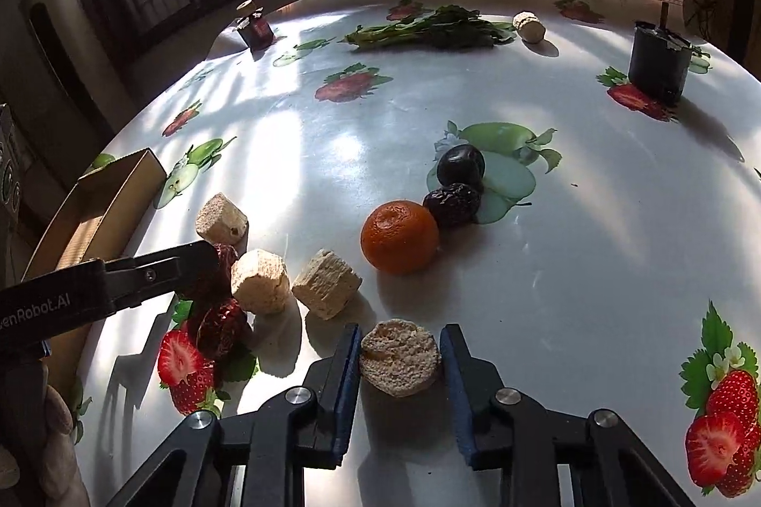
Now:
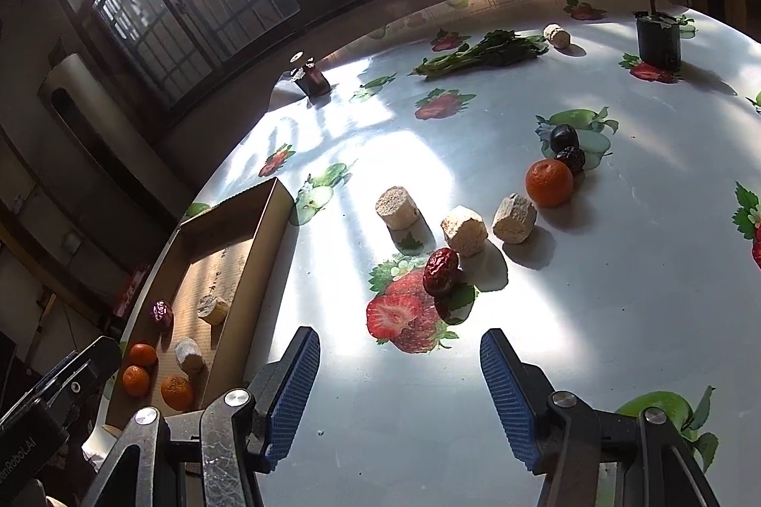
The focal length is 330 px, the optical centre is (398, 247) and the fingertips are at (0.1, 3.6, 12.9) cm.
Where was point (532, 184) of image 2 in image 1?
[366, 237]
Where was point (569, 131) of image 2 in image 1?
[469, 158]
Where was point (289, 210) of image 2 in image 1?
[157, 187]
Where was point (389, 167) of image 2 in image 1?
[254, 156]
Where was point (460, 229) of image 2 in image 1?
[242, 285]
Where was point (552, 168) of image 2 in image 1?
[403, 220]
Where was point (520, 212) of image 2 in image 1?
[324, 282]
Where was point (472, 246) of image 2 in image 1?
[265, 306]
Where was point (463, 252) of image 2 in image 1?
[253, 310]
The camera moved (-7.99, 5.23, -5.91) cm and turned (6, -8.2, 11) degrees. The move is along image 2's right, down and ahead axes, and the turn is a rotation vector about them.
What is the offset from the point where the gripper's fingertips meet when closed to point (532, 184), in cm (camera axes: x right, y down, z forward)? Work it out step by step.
Same point in image 1: (366, 237)
Lens distortion: too large to triangulate
Depth by eye ~ 20.0 cm
Right of the camera ~ 8.7 cm
Down from the camera ~ -4.1 cm
From the fingertips = (right, down, depth) - fingertips = (8.7, -4.1, 20.0) - (0.1, 3.6, 12.9) = (8.6, -7.7, 7.1) cm
Is that point where the fingertips would close? no
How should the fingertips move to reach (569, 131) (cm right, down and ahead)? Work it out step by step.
Same point in image 1: (469, 158)
Lens distortion: too large to triangulate
Depth by eye ~ 21.6 cm
Right of the camera ~ 13.0 cm
Down from the camera ~ -8.9 cm
From the fingertips = (right, down, depth) - fingertips = (13.0, -8.9, 21.6) - (0.1, 3.6, 12.9) = (12.9, -12.5, 8.7) cm
Is that point where the fingertips would close? no
